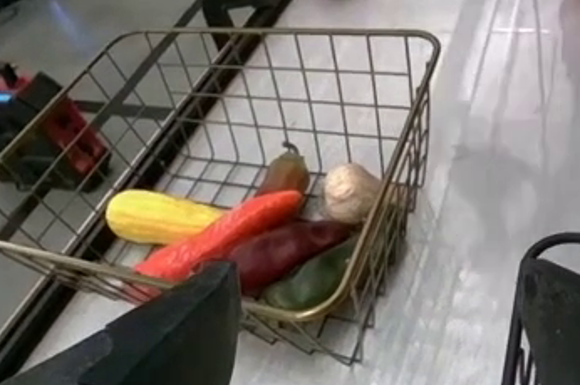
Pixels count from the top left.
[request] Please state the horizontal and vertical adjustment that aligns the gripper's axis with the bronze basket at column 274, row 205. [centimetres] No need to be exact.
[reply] left 5 centimetres, then down 8 centimetres
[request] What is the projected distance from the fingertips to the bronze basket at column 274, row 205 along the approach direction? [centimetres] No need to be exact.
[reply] 26 centimetres
